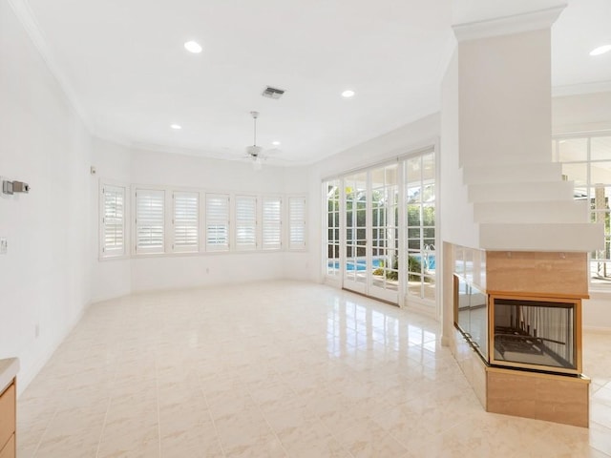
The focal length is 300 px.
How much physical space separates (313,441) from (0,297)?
95.7 inches

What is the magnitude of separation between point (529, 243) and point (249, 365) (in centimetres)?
259

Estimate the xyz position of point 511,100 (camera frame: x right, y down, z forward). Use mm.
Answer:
(1708, -1066, 2527)

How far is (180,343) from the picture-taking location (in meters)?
3.56

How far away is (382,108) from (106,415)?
14.9 ft

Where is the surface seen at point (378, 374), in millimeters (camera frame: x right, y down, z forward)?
(668, 1331, 2783)

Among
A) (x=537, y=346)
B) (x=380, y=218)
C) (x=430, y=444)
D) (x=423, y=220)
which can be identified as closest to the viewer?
(x=430, y=444)

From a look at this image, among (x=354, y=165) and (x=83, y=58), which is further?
(x=354, y=165)

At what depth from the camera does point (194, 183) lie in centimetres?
669

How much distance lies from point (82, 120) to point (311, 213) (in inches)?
186

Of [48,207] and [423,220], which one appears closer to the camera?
[48,207]

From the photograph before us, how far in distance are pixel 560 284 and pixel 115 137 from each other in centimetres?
663

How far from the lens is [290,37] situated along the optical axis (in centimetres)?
280

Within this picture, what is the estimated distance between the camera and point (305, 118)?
189 inches

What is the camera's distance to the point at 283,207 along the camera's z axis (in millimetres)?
7754

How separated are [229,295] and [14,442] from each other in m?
4.84

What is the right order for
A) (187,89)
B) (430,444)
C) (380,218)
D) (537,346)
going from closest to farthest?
(430,444)
(537,346)
(187,89)
(380,218)

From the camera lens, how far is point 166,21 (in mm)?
2578

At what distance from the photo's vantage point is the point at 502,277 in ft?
7.27

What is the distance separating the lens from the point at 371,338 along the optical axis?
145 inches

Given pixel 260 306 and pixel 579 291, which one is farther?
pixel 260 306

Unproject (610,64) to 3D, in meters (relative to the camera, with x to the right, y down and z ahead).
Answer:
(3.33, -1.80, 3.32)

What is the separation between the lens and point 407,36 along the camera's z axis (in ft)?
9.11
